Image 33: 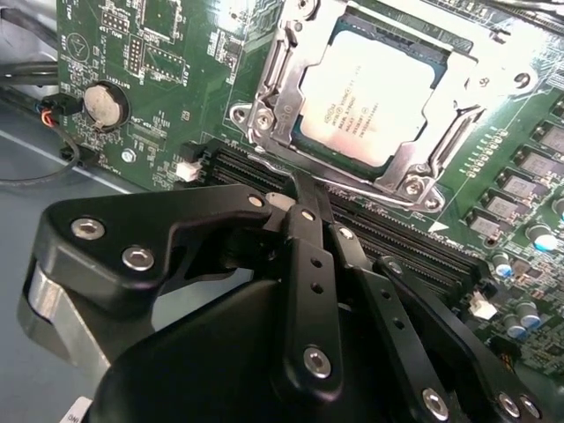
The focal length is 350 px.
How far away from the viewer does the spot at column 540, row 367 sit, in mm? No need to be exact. about 185 mm
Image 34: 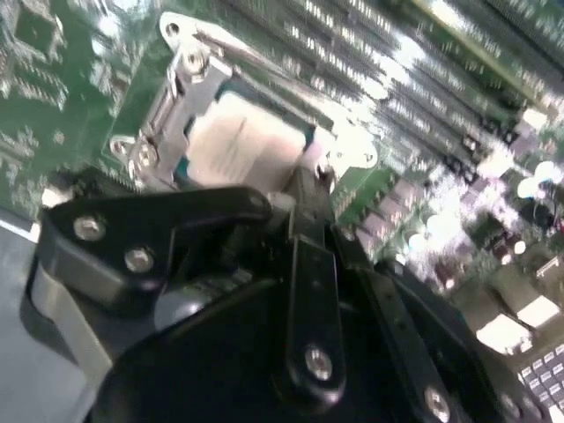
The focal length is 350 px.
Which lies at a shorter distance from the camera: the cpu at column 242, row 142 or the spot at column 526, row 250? the cpu at column 242, row 142
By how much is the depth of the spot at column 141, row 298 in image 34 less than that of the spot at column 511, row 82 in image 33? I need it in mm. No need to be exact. 54 mm
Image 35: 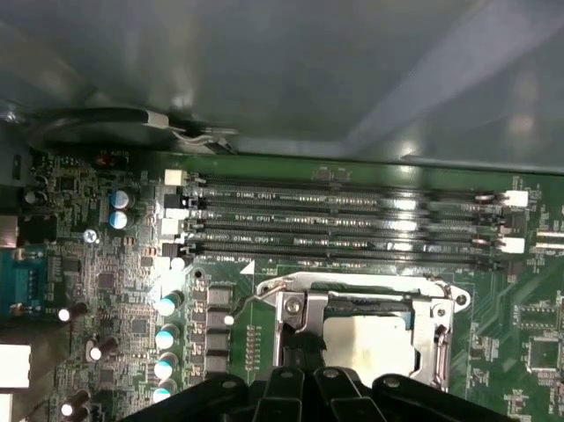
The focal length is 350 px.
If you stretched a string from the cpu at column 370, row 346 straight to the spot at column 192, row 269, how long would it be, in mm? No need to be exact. about 91 mm
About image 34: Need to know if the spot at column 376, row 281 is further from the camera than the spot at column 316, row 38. nope
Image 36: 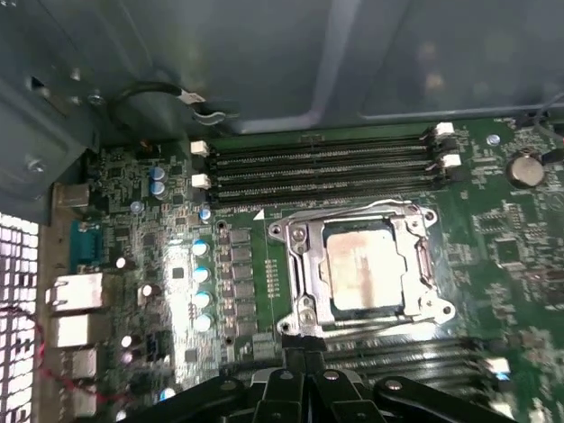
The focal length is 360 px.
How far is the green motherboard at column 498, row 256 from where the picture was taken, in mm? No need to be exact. about 218 mm
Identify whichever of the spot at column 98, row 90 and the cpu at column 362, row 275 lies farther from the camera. the cpu at column 362, row 275
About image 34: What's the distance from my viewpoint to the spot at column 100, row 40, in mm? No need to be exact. about 136 mm
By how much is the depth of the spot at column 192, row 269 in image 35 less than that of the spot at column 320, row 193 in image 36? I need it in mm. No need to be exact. 55 mm
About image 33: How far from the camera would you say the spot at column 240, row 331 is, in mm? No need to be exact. about 72 mm
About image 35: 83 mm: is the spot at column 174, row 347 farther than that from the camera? yep
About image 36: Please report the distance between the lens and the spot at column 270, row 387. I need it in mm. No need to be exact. about 104 mm
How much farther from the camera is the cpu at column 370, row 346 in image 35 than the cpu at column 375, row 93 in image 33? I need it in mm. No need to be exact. 29 mm
